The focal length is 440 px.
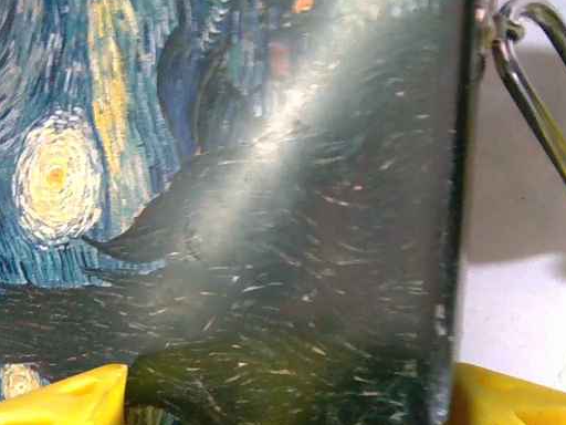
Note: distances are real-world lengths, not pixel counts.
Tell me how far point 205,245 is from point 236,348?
0.065ft

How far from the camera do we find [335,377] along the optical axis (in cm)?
7.3

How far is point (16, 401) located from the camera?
0.074 metres

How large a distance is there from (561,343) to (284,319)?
0.336ft

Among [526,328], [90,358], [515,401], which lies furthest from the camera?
[526,328]

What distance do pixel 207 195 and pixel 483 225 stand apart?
99 millimetres

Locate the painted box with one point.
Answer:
(259, 182)

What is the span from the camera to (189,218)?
0.082 meters

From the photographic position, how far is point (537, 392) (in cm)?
7.5

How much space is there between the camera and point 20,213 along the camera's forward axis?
10.1cm

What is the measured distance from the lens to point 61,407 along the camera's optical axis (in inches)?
2.81

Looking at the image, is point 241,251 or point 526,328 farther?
point 526,328

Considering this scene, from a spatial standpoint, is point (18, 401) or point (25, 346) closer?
point (18, 401)

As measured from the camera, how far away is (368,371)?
7.1 cm

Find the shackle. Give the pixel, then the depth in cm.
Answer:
[562, 115], 13.2 cm

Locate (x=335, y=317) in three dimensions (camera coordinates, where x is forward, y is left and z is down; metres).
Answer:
(0.073, -0.009, 0.018)

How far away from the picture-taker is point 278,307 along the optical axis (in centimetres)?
7.6

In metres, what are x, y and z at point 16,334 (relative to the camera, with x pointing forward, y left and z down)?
(0.103, 0.065, 0.030)

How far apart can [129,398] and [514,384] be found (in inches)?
2.96
